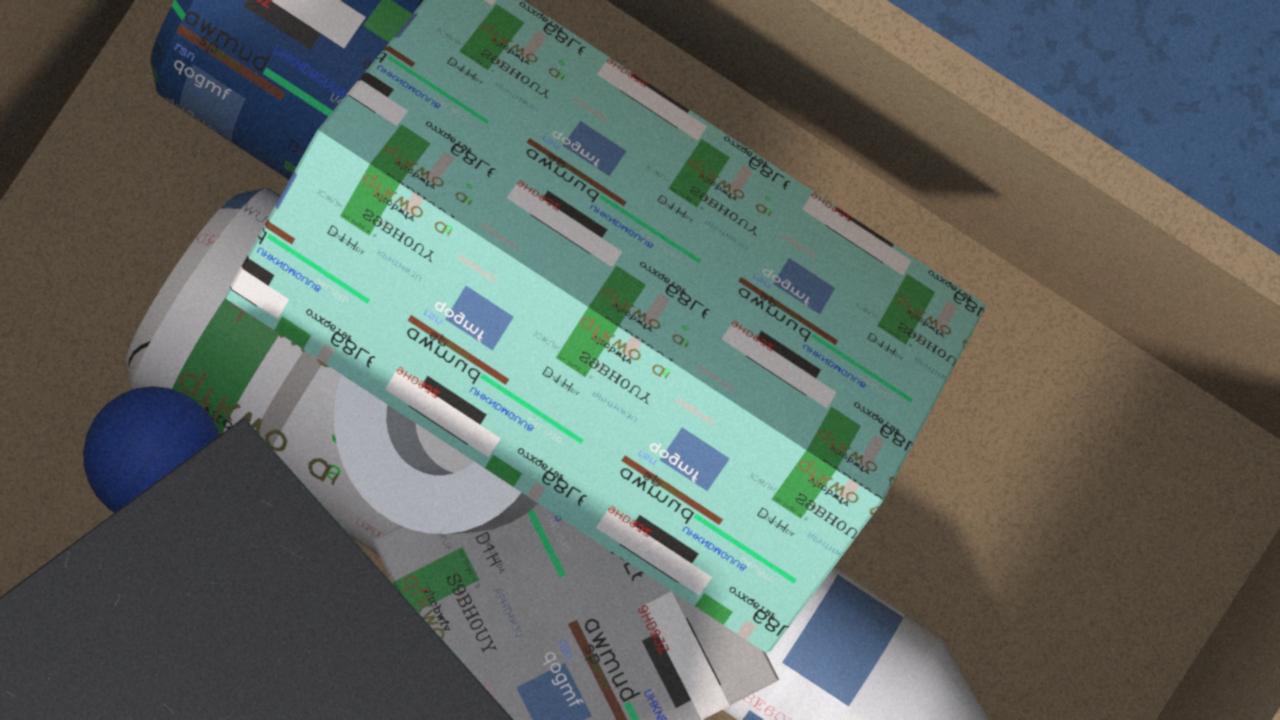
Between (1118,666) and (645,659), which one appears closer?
(645,659)

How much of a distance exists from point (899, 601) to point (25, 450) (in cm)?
26.8

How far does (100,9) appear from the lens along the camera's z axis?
4.094ft

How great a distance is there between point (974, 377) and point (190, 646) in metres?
0.327

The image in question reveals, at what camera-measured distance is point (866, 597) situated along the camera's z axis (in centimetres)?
123.5

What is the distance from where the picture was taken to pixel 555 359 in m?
1.074

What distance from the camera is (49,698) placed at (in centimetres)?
103.2

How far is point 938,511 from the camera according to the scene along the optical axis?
1.276m

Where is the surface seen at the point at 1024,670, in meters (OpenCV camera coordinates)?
(0.116, 0.094, 1.273)

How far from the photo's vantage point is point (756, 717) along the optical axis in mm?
1232

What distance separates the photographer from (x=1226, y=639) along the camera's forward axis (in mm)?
1233

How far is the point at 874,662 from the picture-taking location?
4.006 feet

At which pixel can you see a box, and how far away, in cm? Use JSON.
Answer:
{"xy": [609, 306], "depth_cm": 106.5}

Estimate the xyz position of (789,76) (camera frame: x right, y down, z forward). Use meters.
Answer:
(0.043, -0.081, 1.205)

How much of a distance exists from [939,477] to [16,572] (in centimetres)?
28.0

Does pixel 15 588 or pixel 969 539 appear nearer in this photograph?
pixel 15 588

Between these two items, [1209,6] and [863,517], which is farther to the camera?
[1209,6]

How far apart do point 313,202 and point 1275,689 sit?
0.276m
